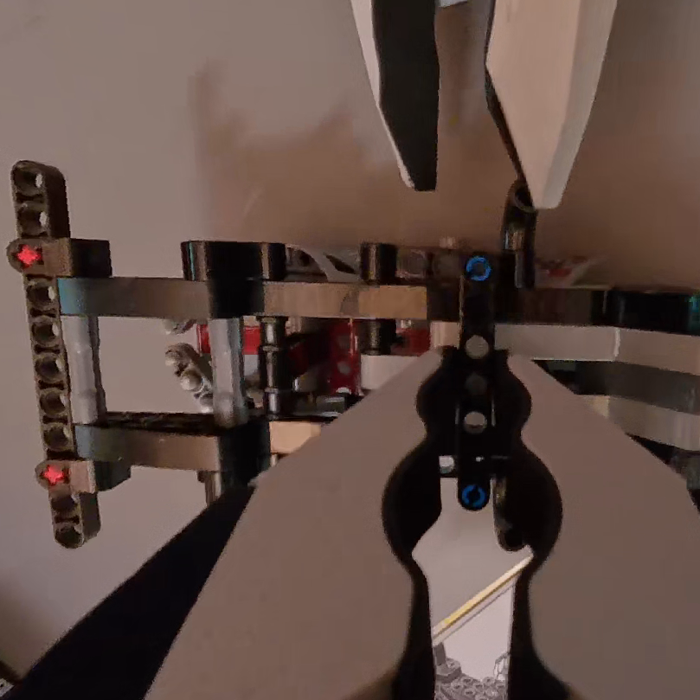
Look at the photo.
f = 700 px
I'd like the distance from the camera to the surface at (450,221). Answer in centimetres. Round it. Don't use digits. twenty-three centimetres
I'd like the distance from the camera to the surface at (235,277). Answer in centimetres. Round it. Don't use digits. sixteen centimetres
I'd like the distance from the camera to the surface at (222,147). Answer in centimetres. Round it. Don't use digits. twenty-five centimetres
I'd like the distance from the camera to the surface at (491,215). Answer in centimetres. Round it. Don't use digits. twenty-two centimetres
